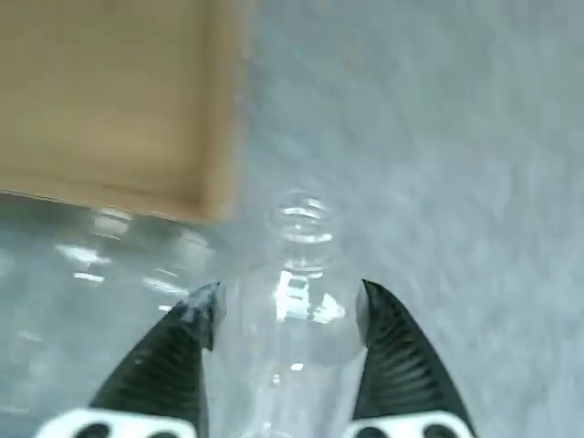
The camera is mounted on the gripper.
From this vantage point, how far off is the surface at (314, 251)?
0.225 m.
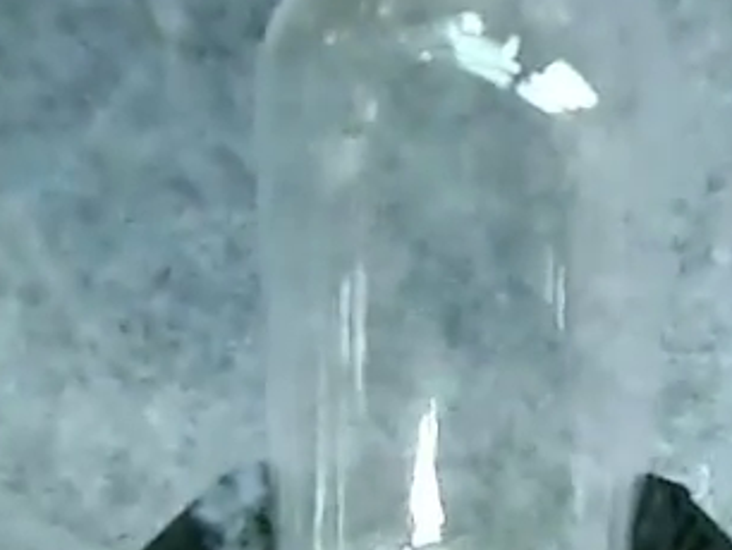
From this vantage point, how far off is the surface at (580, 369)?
0.125 m.
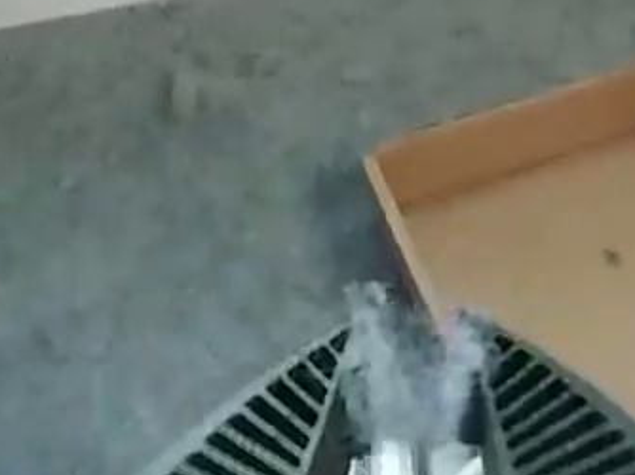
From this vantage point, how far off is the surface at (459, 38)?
0.416 m.
